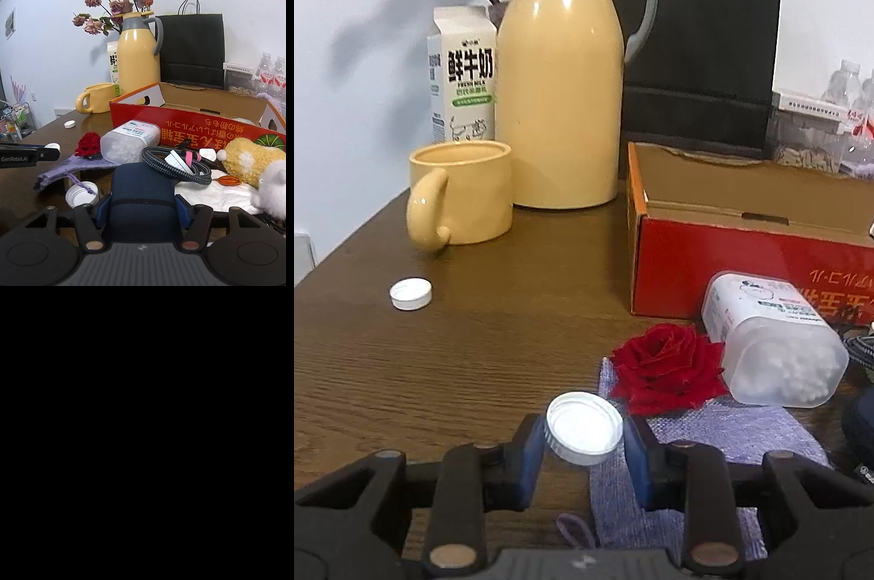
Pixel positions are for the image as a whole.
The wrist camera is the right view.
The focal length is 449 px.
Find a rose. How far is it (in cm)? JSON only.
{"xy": [667, 368], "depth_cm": 21.1}
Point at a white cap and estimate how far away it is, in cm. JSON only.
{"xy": [584, 428], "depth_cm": 15.1}
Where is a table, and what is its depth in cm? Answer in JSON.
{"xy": [319, 395], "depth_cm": 22.3}
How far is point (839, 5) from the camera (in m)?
0.502
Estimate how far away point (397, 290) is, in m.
0.303
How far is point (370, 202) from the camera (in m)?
0.756
